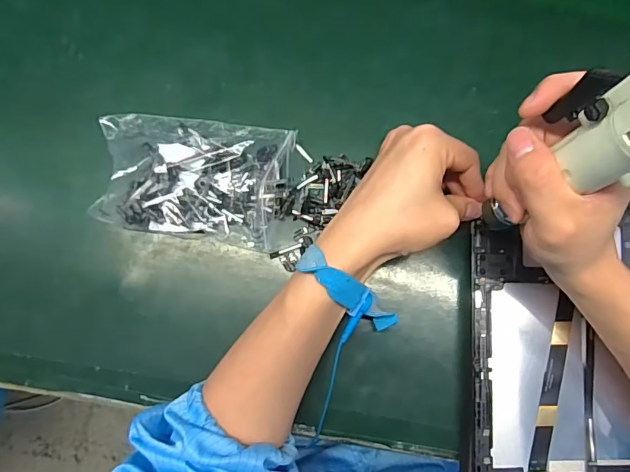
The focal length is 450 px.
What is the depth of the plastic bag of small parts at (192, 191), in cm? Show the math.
Edge pixels: (98, 122), (295, 145)
Real span ~ 15.1 cm
Apparent span = sqrt((295 - 98)**2 + (145 - 122)**2) = 198 px
Distance from the camera = focal length * real span / apparent span = 450 * 15.1 / 198 = 34.3 cm
